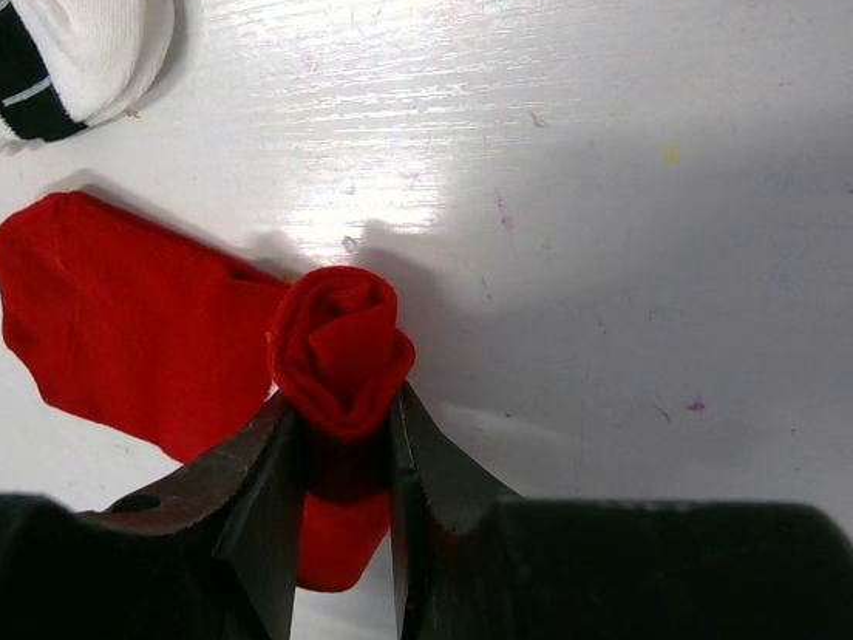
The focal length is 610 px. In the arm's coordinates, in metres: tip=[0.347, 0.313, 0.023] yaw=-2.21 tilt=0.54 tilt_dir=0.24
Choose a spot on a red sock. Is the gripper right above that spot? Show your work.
Red sock: at (139, 330)
Where the gripper would land: (369, 368)
Offset right in the picture ≈ -0.069 m
Offset up in the picture ≈ -0.001 m
Picture right, in the arm's axes = (cos(yaw), sin(yaw)) = (cos(-2.21), sin(-2.21)) = (-0.597, -0.803)
Picture up, in the arm's axes = (-sin(yaw), cos(yaw)) = (0.803, -0.597)
Move = offset right × picture right + offset up × picture up = -0.069 × (-0.597, -0.803) + (-0.001) × (0.803, -0.597) = (0.040, 0.056) m
Goal = tip + move = (0.347, 0.313) + (0.040, 0.056) = (0.387, 0.369) m
Distance to move = √(0.040² + 0.056²) = 0.069 m
Lined up (within 0.02 m)? 0.069 ≥ 0.02, so no
